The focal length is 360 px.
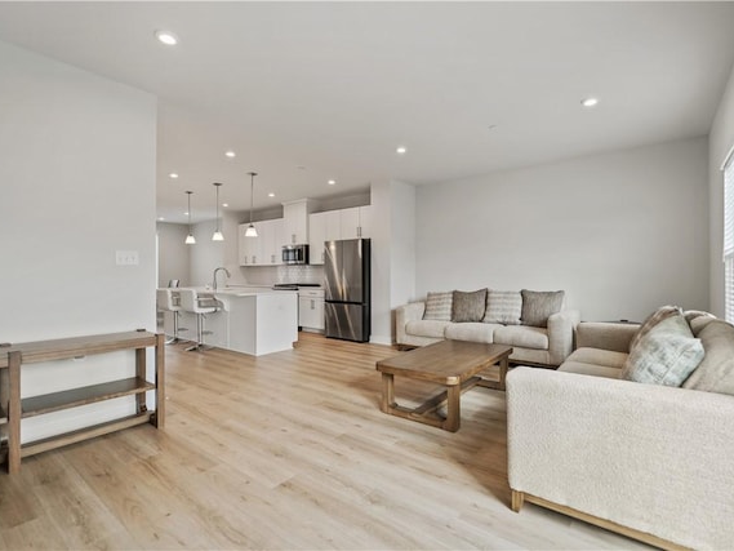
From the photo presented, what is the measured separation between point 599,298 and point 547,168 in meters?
1.87

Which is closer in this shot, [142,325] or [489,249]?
[142,325]

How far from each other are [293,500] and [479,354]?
2006mm

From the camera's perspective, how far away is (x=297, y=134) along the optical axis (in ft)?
12.9

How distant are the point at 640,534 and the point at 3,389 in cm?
353

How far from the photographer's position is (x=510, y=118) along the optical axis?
11.4 feet

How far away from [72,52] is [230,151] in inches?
80.7

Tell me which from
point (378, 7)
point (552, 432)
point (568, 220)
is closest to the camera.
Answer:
point (552, 432)

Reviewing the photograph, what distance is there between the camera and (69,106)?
8.65 feet

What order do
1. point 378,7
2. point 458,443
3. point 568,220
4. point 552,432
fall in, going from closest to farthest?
1. point 552,432
2. point 378,7
3. point 458,443
4. point 568,220

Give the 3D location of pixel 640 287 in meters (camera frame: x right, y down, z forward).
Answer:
(3.29, 0.14, 4.31)

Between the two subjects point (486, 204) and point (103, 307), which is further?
point (486, 204)

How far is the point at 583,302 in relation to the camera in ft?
15.4

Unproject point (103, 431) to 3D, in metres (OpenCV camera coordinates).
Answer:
(-1.81, 1.08, 2.55)

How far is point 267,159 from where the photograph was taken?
483 cm

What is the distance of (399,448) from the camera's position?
2408mm

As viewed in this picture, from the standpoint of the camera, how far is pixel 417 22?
85.0 inches

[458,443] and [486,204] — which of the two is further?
[486,204]

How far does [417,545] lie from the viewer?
1.55 m

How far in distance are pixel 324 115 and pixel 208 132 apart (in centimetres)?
135

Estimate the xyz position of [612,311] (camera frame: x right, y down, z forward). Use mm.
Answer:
(3073, 452, 4492)

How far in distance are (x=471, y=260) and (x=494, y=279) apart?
474mm

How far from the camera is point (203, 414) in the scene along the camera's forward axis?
300 cm
